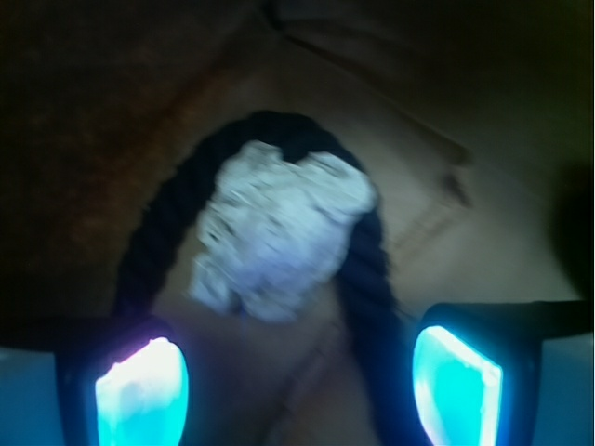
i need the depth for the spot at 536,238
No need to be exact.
It's roughly 0.11 m from the lens.
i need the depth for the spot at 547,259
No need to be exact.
It's roughly 0.10 m from the lens.
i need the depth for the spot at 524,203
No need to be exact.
It's roughly 0.11 m from the lens.
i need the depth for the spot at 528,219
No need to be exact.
It's roughly 0.11 m from the lens.
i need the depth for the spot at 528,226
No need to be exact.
It's roughly 0.11 m from the lens.
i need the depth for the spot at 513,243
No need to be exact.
It's roughly 0.11 m from the lens.
